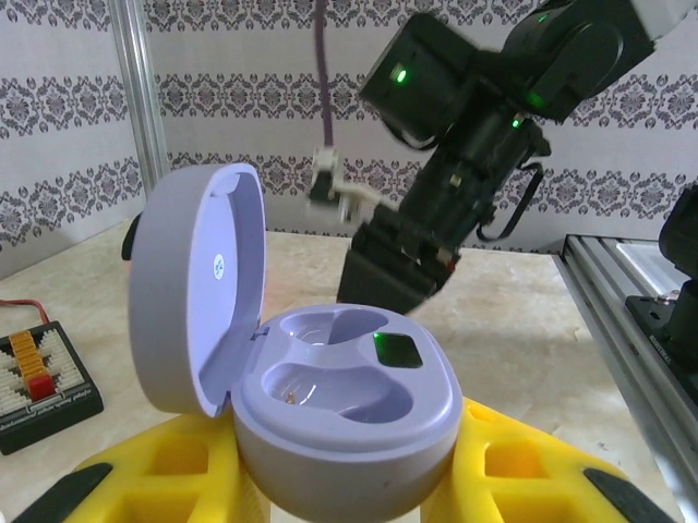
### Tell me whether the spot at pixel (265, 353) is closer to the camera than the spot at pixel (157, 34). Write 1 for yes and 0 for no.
1

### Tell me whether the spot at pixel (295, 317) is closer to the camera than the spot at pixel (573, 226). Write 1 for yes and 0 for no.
1

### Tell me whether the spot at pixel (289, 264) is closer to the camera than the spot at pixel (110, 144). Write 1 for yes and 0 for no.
1

